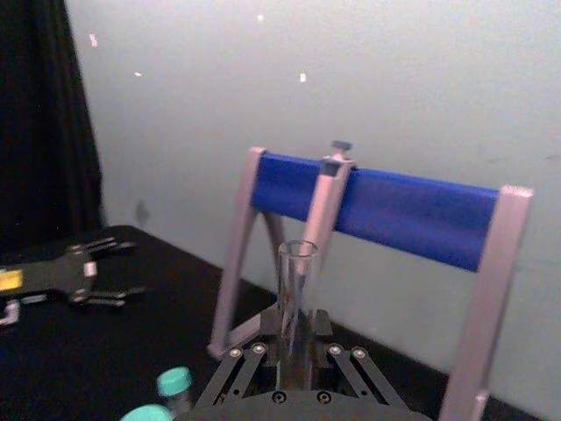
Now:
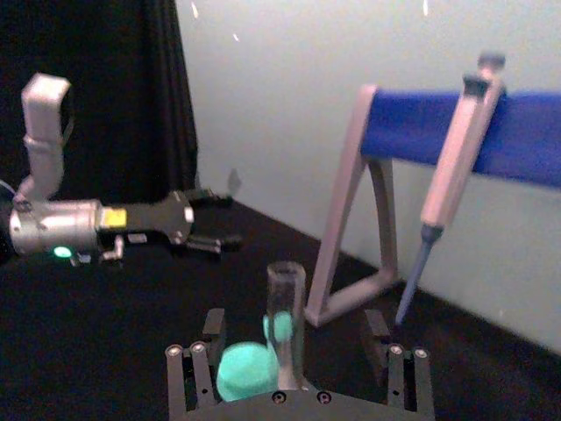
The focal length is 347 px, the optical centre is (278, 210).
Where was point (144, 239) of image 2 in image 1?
[42, 298]
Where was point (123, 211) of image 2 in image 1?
[17, 273]
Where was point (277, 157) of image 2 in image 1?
[183, 192]
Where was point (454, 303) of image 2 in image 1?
[340, 323]
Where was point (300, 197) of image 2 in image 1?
[207, 230]
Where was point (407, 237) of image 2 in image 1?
hidden
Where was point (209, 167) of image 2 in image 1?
[114, 196]
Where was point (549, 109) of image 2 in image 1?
[381, 185]
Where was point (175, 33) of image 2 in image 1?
[72, 60]
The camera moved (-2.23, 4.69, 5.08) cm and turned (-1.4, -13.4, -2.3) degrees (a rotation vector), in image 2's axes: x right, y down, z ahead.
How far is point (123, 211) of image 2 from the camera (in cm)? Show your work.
Match in image 1: (17, 273)
Lens distortion: small
Corrected for the turn = (17, 273) rotated by (1.4, 13.4, 2.3) degrees = (126, 249)
Disparity in y = 249 - 211 = 38 px
Pixels from centre = 249 - 210 = 39 px
Depth = (focal length * move down - pixels from centre * move ahead) / disparity = (347 * 4.69 - 39 * 5.08) / 38 = (1627.43 - 198.12) / 38 = 1429.31 / 38 = 37.6 cm
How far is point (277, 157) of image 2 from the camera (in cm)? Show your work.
Match in image 1: (183, 192)
Lens distortion: small
Corrected for the turn = (183, 192) rotated by (1.4, 13.4, 2.3) degrees = (267, 182)
Disparity in y = 182 - 157 = 25 px
Pixels from centre = 182 - 210 = -28 px
Depth = (focal length * move down - pixels from centre * move ahead) / disparity = (347 * 4.69 - (-28) * 5.08) / 25 = (1627.43 - (-142.24)) / 25 = 1769.67 / 25 = 70.8 cm
